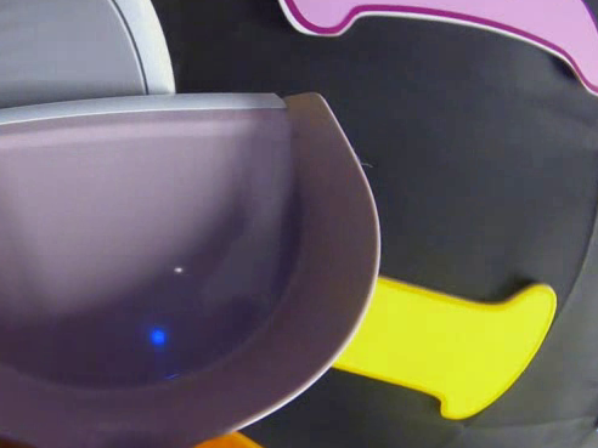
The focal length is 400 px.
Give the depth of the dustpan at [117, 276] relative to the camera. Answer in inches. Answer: 5.2 in.
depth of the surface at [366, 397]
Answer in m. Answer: 0.461 m.
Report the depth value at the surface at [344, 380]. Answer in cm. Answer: 46.2 cm.
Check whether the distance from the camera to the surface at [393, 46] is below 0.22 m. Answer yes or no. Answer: No.
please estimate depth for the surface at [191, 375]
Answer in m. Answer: 0.129 m.
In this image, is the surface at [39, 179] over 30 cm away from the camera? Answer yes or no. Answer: No.
